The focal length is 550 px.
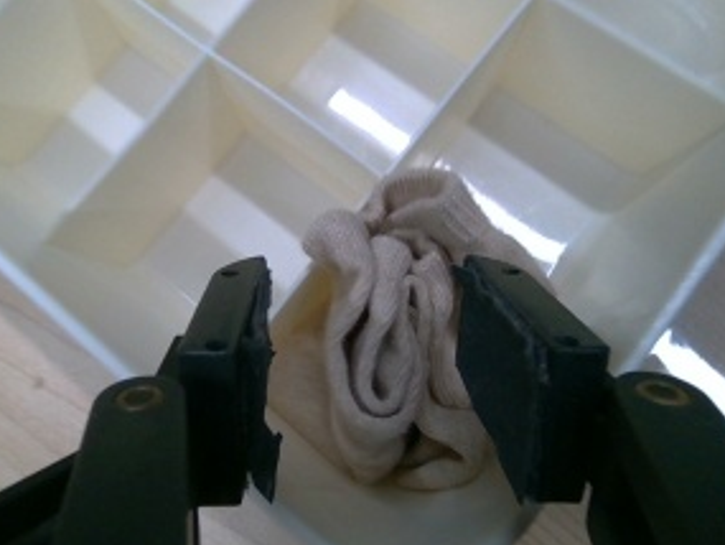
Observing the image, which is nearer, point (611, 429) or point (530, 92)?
point (611, 429)

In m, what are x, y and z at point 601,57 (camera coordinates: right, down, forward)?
(0.062, -0.056, 0.148)

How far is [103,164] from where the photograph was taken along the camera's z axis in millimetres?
183

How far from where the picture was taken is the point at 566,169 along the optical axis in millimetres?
180

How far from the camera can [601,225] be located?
0.176 m

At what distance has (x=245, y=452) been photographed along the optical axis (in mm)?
73

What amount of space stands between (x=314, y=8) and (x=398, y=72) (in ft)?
0.114

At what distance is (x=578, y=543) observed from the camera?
163mm

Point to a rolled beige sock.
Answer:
[400,339]

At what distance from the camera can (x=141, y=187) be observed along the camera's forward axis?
15.1 cm

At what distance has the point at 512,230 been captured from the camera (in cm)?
17.7

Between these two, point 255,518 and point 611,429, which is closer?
point 611,429

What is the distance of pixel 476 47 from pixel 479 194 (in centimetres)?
4.7

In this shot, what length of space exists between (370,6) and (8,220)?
0.135 metres

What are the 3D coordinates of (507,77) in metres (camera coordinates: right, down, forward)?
(0.046, -0.062, 0.178)

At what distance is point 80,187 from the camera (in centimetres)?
18.1

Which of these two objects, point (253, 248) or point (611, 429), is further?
point (253, 248)

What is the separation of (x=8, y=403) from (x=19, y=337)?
2.2 cm
